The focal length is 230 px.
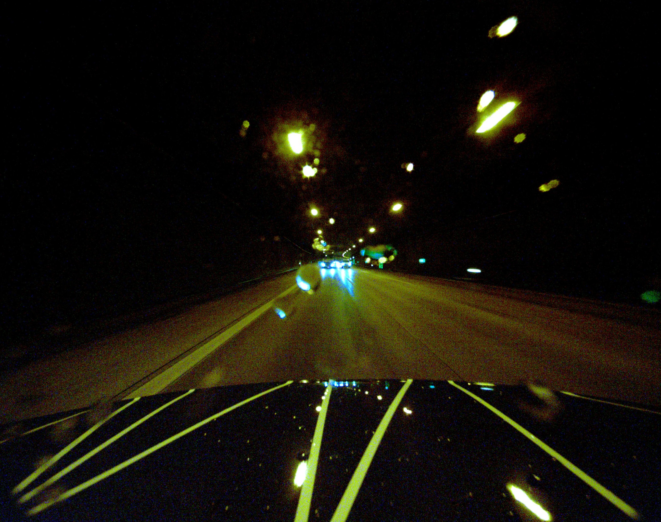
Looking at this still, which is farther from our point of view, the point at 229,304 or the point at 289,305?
the point at 229,304

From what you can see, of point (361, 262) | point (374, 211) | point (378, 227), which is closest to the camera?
point (374, 211)

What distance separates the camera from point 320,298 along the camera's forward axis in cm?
1015

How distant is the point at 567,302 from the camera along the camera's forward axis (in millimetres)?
8011

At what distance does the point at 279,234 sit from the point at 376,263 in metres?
30.5

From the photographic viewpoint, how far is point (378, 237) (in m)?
37.6

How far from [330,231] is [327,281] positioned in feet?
47.9

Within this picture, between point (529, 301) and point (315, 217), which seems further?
point (315, 217)

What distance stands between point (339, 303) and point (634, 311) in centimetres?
867

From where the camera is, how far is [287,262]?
31453 mm

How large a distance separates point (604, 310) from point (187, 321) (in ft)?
40.5

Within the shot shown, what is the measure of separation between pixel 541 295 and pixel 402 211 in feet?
40.5

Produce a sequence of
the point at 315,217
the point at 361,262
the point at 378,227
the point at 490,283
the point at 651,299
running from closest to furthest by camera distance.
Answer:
1. the point at 651,299
2. the point at 490,283
3. the point at 315,217
4. the point at 378,227
5. the point at 361,262

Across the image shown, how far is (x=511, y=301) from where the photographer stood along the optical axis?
8.65m

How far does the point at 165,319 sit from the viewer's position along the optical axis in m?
6.93

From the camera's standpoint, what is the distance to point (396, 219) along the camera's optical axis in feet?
78.1

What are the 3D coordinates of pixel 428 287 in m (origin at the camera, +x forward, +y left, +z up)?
(13.29, -5.51, -1.37)

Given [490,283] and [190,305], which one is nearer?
[190,305]

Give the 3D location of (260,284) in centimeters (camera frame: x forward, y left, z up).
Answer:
(1641, 505, -145)

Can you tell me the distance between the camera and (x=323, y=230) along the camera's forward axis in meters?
30.7

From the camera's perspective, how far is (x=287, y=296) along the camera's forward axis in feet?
36.5

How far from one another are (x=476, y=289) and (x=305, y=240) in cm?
3385

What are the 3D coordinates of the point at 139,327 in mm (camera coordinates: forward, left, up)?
(5988, 4967, -1649)
